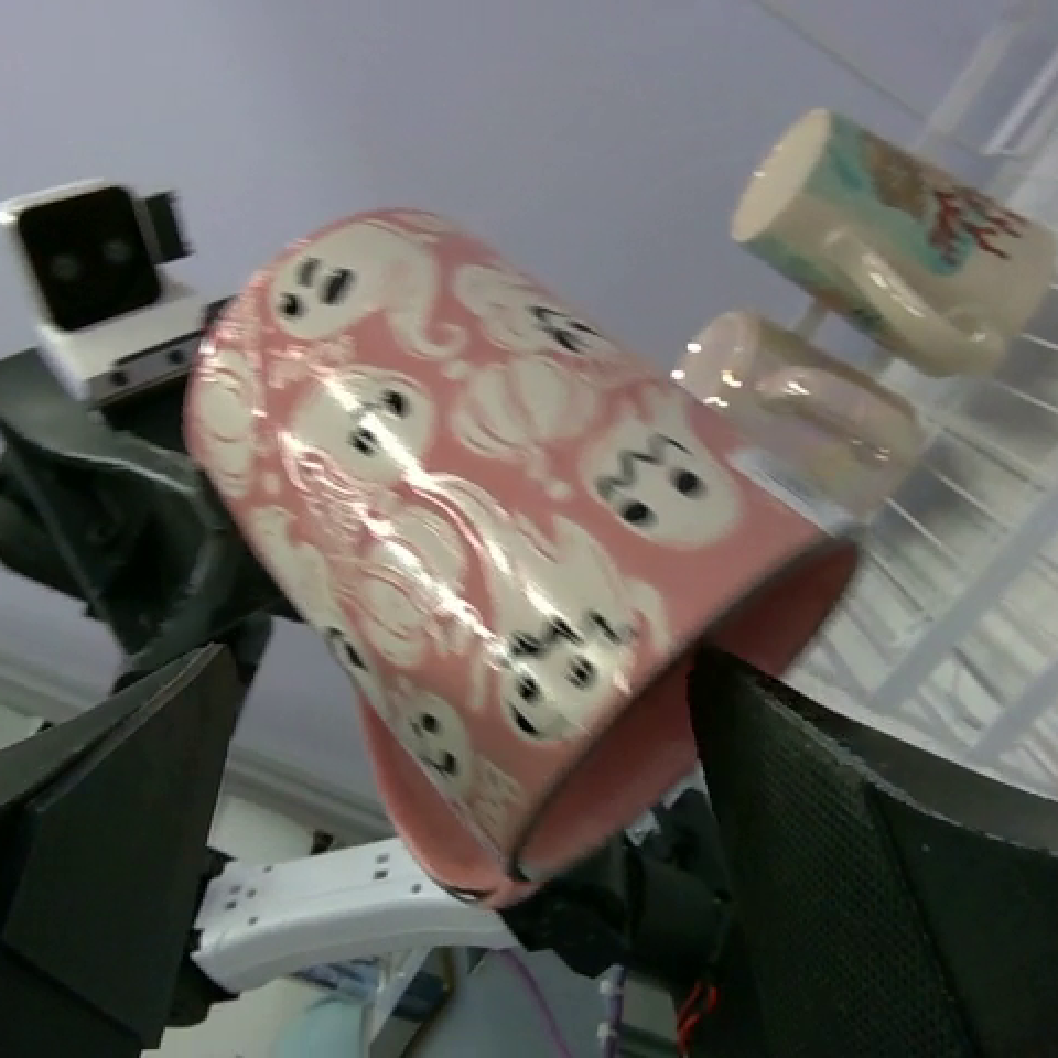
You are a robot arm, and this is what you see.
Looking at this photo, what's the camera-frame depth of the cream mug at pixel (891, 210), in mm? 409
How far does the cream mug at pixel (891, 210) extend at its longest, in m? 0.16
